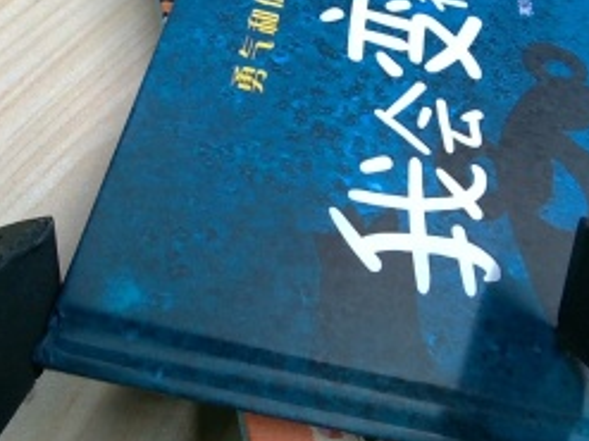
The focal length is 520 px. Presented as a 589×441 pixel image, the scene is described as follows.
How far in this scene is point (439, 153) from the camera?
102 millimetres

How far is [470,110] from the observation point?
10.9cm

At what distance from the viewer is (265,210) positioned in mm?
90

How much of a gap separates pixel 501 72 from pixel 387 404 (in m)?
0.079

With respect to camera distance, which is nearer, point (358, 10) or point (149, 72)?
point (149, 72)

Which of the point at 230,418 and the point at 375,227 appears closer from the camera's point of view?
the point at 375,227

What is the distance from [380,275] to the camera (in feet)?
0.289

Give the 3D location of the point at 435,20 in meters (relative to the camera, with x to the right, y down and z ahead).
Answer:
(0.034, -0.048, 0.124)

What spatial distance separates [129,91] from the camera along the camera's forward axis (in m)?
0.151

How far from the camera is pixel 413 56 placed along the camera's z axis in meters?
0.115

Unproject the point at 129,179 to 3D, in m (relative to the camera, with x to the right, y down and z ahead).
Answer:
(-0.028, -0.007, 0.088)

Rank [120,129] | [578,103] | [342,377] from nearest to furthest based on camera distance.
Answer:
[342,377] → [578,103] → [120,129]

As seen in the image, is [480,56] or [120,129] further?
[120,129]

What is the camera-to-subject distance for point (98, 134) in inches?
5.62

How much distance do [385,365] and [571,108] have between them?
7.5 centimetres

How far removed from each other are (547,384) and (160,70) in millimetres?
88

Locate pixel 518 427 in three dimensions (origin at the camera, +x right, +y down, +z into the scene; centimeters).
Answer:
(3.4, 3.2, 8.3)

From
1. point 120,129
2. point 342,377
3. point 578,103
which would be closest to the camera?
point 342,377

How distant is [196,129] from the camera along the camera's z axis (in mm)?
94

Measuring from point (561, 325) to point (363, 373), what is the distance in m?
0.035

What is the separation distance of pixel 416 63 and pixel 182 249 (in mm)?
67

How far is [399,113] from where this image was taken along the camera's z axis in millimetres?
105

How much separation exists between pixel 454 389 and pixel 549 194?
0.146 ft
